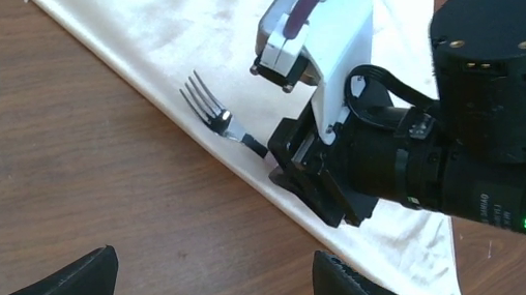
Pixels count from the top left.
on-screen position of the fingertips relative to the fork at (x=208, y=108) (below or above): below
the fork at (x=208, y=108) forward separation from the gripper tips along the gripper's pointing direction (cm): 20.3
